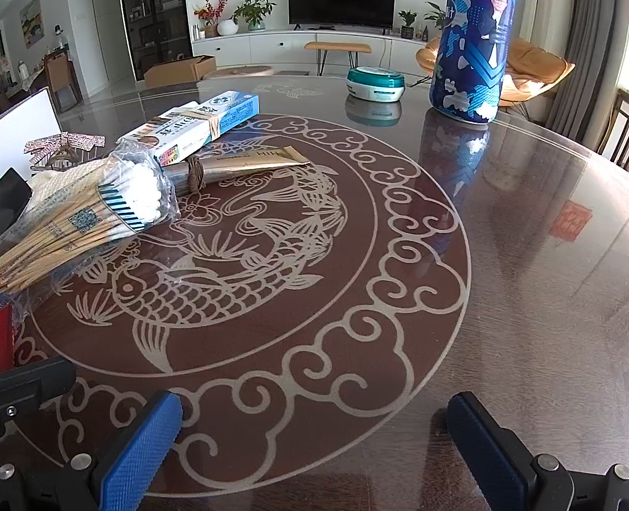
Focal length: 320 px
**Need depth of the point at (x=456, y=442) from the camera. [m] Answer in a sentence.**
Its depth is about 0.089 meters.

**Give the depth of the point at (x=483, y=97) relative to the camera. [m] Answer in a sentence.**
The camera is 0.290 meters from the point at (x=483, y=97).

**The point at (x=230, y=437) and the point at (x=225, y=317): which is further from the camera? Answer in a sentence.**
The point at (x=225, y=317) is further.

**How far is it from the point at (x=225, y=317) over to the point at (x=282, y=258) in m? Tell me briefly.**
Looks like 0.044 meters.

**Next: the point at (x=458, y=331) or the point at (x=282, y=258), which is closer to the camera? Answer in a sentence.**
It looks like the point at (x=458, y=331) is nearer.

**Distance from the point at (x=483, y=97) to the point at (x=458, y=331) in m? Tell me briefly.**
About 0.299 meters apart.

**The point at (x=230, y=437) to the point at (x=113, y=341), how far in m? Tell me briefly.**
Approximately 0.077 meters.

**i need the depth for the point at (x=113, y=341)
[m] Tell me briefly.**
Maybe 0.125 meters.

